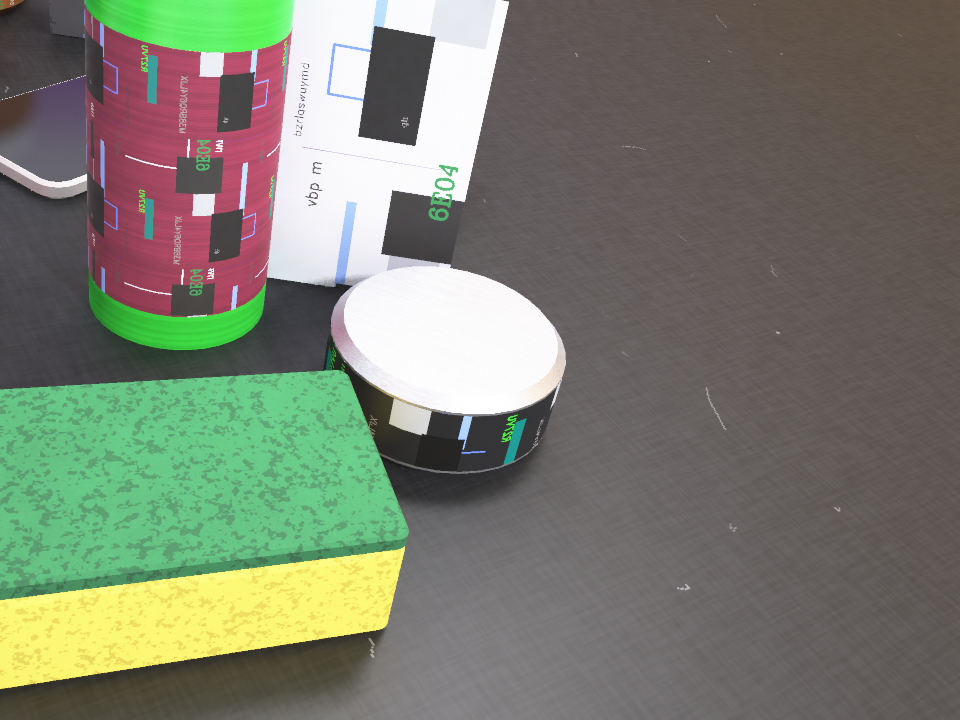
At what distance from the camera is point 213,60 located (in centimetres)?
33.1

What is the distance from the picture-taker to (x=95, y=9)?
12.99 inches

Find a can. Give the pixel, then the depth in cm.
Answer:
(447,367), 36.1 cm

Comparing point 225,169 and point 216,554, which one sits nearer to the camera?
point 216,554

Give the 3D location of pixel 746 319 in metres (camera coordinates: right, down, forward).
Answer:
(0.123, -0.019, 0.495)

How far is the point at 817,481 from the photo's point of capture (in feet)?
1.346

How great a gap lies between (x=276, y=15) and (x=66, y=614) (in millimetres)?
190

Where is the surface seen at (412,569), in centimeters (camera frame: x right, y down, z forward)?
(-2.1, 6.5, 33.4)

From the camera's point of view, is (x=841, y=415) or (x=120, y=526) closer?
(x=120, y=526)

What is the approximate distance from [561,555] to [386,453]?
0.223 ft

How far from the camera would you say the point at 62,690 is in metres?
0.277

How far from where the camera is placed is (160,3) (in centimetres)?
31.8

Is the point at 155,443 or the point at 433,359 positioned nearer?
the point at 155,443

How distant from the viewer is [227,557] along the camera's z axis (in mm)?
271

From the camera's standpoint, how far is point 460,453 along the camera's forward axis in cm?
36.1

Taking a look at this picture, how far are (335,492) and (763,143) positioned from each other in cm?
46.3

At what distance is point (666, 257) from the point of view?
1.727 feet

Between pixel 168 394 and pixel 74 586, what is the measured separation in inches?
2.81
